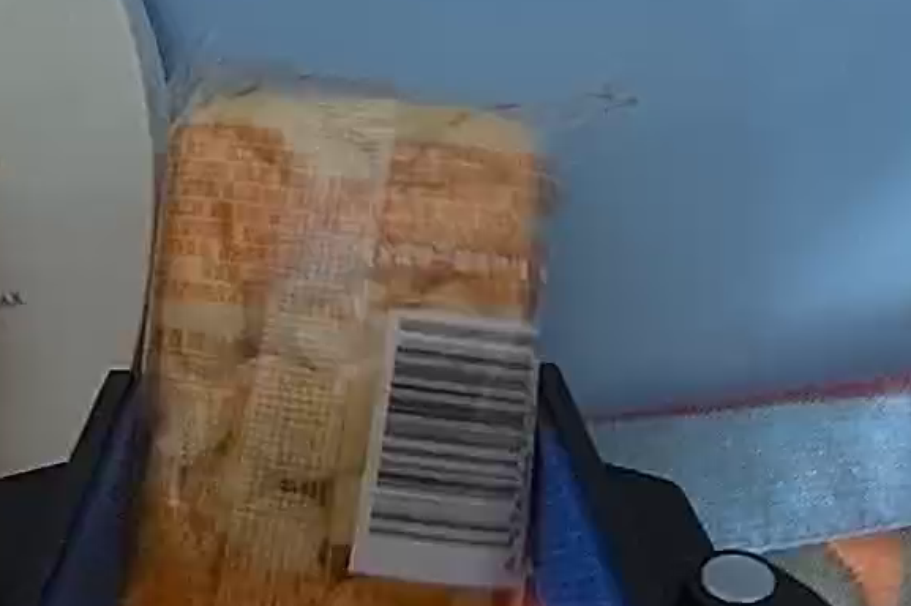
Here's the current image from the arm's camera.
Q: Quick check: width of the barcode label?
A: I'd say 1.8 cm.
Q: From this vantage point, how far off is the barcoded cracker pack at (340, 365)?
A: 10.6 cm, roughly.
Q: How far does the camera sit from the barcode label?
A: Estimated at 10.2 cm.
